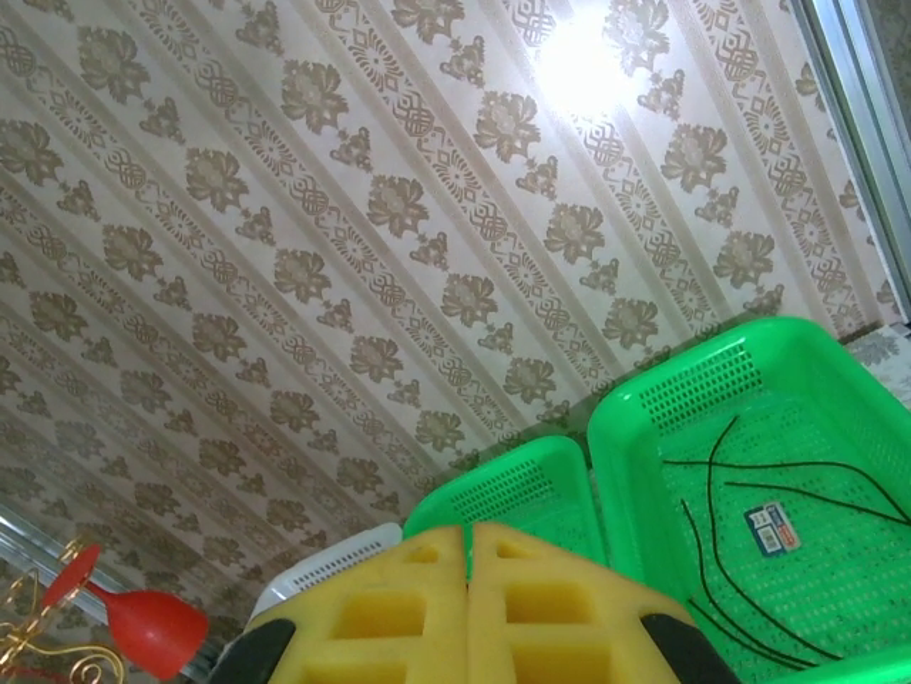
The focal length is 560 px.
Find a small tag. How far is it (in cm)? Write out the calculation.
Position in the image: (776, 537)
Edge pixels: (760, 506), (784, 553)
Span in pixels = √((784 - 760)² + (553 - 506)²) = 53 px
Real span ≈ 4.9 cm
Depth = focal length · real span / span in pixels = 560 · 4.9 / 53 = 51.8 cm
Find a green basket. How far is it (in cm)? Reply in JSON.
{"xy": [802, 399], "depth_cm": 61.2}
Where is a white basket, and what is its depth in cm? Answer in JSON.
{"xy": [372, 542], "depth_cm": 74.8}
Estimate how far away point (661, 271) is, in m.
0.626
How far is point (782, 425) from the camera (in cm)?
60.9
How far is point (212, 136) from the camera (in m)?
0.565
